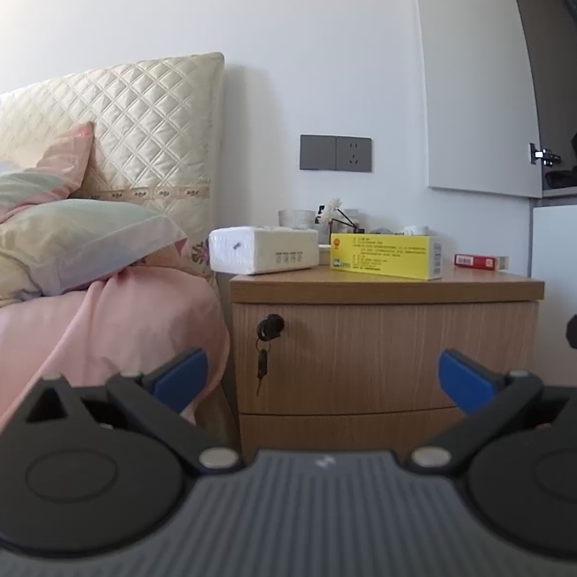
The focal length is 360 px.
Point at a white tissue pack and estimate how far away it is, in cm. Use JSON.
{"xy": [237, 249], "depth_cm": 43.9}
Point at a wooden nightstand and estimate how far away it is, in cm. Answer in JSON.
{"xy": [351, 380], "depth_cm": 41.8}
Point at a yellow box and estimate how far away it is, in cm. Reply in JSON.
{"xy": [400, 256], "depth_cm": 44.0}
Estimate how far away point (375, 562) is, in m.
0.036
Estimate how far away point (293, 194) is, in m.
0.830
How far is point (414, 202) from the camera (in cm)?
86.0
